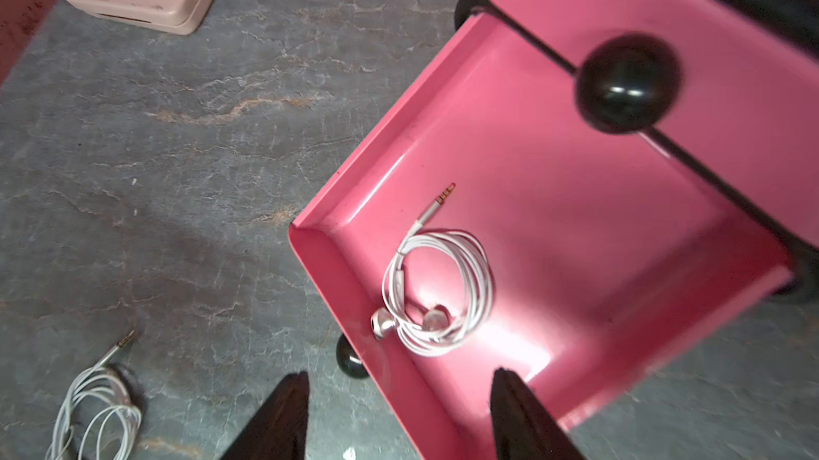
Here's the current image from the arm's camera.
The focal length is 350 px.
Going by the picture, should the black knob be shifted left or right to make it less off-centre?
left
The pink drawer near [578, 223] would fall on which page of a book spread, right or left, if the image is printed as-is?
right
Which half of the photo could be discarded by mistake without losing the black knob, right or left?
left
